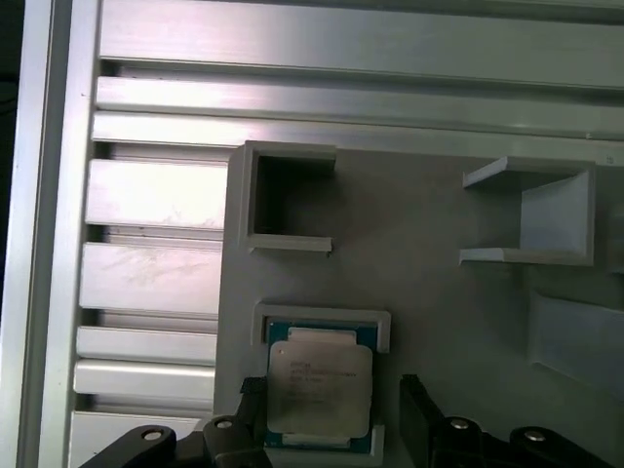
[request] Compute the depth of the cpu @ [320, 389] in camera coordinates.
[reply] Roughly 6.2 in.
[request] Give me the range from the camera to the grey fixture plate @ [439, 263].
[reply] Approximately 6.9 in.
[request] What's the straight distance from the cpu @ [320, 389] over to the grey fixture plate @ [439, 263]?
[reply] Best guess: 3.0 in.
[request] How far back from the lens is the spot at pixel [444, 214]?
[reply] The depth is 6.9 in.
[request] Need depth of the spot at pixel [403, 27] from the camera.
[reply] Roughly 7.3 in from the viewpoint.
